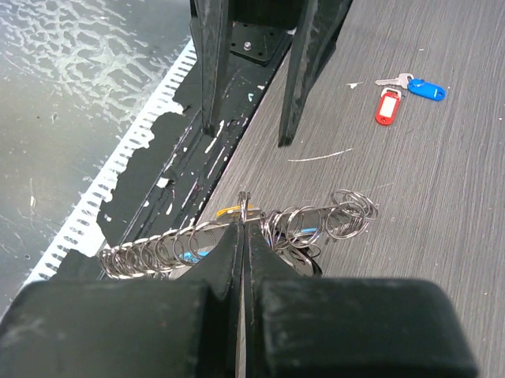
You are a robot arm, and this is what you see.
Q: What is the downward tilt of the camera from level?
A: 69°.
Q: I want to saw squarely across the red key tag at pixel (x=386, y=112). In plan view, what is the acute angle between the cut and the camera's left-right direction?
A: 21°.
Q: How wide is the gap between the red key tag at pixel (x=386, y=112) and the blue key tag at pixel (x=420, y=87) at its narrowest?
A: 1.4 cm.
